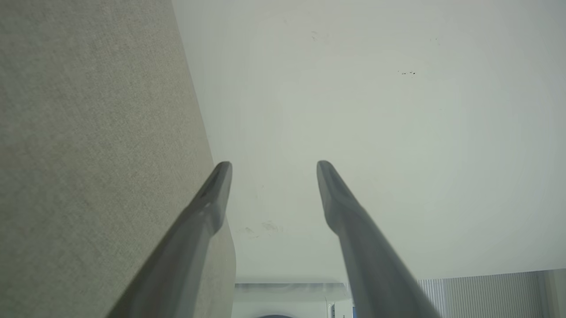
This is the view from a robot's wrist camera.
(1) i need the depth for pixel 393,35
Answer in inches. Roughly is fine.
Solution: 21in
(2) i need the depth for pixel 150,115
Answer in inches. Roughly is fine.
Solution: 9in
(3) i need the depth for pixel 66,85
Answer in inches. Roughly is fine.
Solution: 6in
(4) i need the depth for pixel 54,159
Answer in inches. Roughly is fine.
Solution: 5in
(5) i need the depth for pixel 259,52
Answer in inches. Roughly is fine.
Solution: 21in
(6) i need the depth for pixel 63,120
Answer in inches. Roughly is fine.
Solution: 6in
